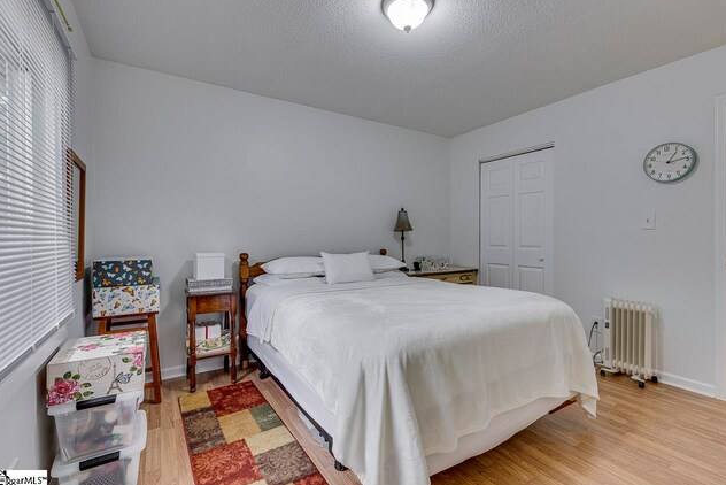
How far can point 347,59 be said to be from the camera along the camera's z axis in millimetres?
2577

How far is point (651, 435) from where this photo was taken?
79.6 inches

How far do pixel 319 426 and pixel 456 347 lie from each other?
33.1 inches

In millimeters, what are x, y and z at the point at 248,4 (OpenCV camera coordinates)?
(-663, -1382, 1981)

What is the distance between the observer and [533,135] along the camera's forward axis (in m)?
3.69

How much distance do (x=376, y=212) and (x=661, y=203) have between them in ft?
8.47

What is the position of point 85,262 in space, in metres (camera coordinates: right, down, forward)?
(-1.93, 0.14, 2.38)

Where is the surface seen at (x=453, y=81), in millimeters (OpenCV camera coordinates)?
(779, -1394, 2957)

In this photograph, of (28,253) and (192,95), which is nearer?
(28,253)

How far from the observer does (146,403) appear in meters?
2.41

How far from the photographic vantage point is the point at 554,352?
1902mm

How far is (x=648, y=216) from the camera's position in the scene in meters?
2.85

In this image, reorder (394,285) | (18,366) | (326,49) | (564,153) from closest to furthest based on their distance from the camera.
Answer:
(18,366), (326,49), (394,285), (564,153)

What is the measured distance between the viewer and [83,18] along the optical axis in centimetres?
213

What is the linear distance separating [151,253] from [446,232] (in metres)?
3.46

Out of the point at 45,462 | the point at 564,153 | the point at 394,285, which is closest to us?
the point at 45,462

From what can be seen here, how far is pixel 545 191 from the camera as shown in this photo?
12.1 ft

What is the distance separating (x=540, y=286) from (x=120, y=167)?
4.12m

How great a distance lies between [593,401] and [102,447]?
2.54 m

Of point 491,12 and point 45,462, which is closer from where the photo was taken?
point 45,462

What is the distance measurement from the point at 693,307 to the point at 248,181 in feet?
12.4

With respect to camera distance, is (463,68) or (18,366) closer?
(18,366)

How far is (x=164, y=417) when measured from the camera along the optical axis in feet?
7.30
